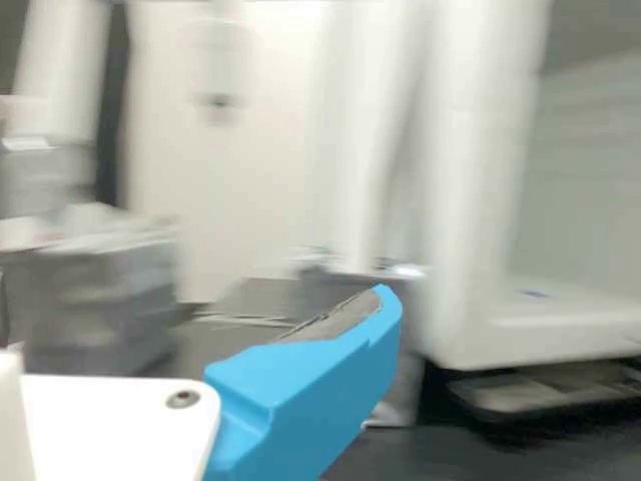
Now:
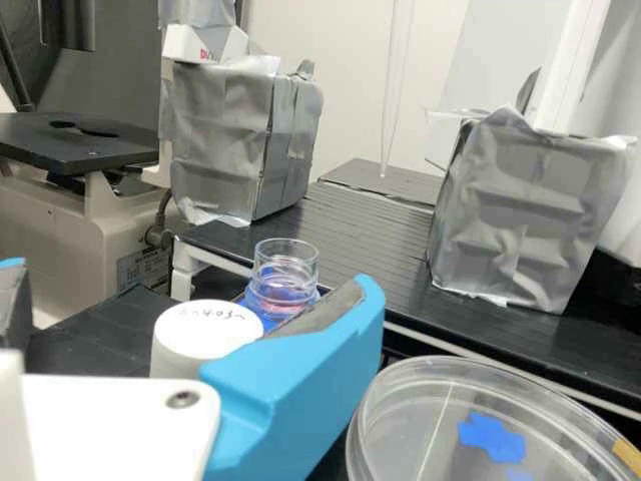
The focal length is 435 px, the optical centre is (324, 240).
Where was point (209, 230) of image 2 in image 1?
hidden
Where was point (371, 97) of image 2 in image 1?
[259, 214]
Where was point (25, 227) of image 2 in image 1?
out of view
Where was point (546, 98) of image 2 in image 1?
[343, 246]
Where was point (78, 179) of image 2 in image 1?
out of view
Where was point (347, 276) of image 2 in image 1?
hidden
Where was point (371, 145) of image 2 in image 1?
[267, 257]
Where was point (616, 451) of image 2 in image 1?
out of view
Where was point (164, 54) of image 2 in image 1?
out of view
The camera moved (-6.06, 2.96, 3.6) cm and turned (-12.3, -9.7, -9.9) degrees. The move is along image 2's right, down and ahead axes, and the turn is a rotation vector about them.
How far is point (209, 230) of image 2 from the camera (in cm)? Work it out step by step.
Same point in image 1: hidden, so can't triangulate
Estimated depth ≈ 32.9 cm
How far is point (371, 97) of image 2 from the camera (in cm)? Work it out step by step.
Same point in image 1: (259, 214)
Lens distortion: small
Without the rotation = (259, 214) rotated by (12.3, 9.7, 9.9) degrees = (346, 114)
Parallax in x = 346 - 371 = -25 px
Pixels from centre = 346 - 324 = 22 px
Depth = (focal length * move right - pixels from centre * move ahead) / parallax = (435 * (-6.06) - 22 * 3.6) / (-25) = (-2636.1 - 79.2) / (-25) = -2715.3 / (-25) = 108.6 cm
